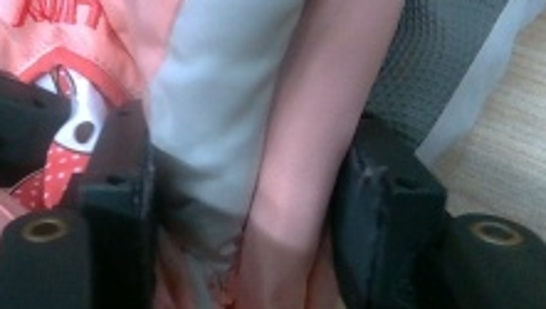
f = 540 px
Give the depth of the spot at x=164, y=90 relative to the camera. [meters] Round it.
0.08 m
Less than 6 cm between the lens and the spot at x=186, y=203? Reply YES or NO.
NO
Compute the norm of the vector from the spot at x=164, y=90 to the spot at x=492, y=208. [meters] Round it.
0.08 m
